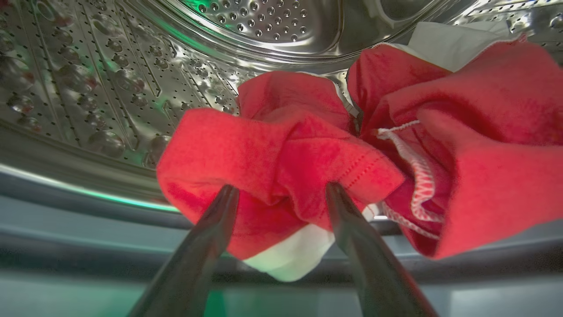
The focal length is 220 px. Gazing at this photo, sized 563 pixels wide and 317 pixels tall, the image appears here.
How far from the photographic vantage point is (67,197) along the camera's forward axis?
0.10 meters

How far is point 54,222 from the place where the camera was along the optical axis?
3.43 inches

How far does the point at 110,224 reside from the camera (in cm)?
10.1

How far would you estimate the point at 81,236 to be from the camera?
0.300 ft

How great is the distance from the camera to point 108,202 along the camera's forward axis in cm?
10.5

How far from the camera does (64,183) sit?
96 mm

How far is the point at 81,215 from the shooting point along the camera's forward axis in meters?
0.10
